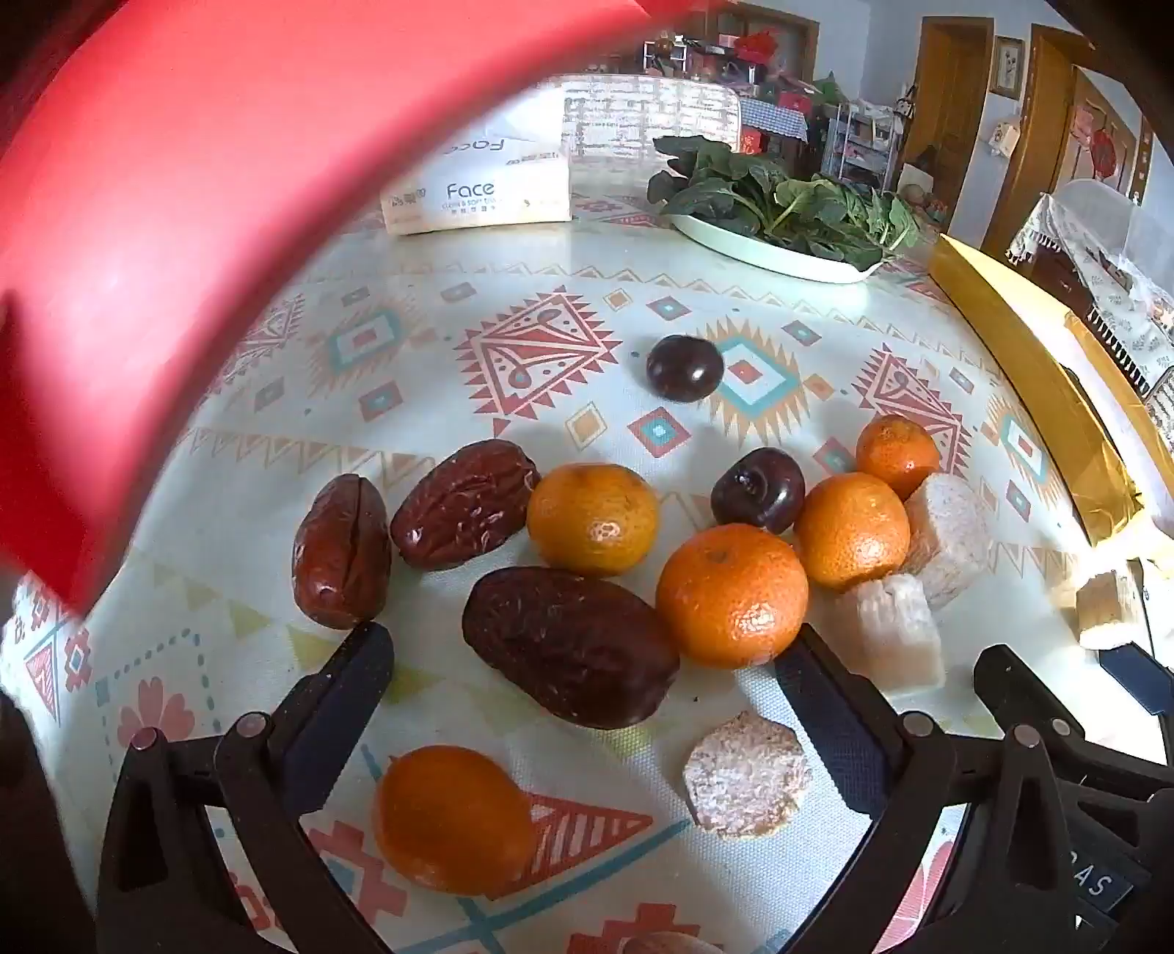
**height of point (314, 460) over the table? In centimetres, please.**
0.0

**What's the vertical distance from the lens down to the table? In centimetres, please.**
11.6

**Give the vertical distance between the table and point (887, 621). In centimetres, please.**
2.5

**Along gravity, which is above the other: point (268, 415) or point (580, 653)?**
point (580, 653)

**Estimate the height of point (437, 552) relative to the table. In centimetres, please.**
1.5

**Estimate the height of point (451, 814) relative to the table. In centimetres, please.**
2.7

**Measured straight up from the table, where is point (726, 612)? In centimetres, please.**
2.8

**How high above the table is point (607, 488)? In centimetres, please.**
3.2

